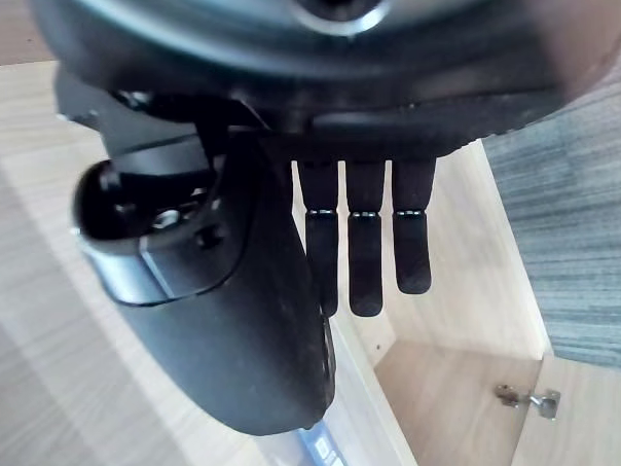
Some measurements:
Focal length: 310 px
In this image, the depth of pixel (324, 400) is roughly 92 millimeters.
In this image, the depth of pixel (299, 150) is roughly 82 millimeters.
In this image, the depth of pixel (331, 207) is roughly 137 millimeters.
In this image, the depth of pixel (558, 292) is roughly 594 millimeters.
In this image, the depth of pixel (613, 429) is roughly 433 millimeters.
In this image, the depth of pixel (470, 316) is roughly 638 millimeters.
